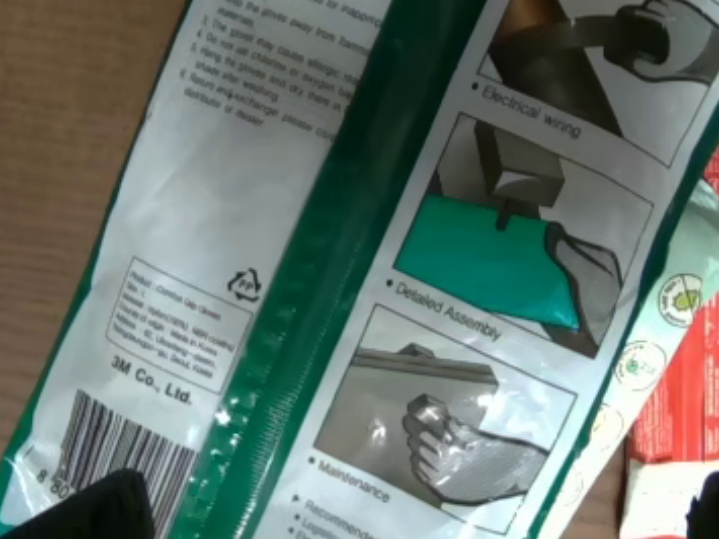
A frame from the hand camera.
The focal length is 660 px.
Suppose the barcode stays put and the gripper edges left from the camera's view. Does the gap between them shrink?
yes

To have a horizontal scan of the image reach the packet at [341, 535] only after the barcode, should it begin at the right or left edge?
left

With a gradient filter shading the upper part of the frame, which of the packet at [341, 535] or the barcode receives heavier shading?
the barcode

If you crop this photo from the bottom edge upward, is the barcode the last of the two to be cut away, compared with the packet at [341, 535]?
yes

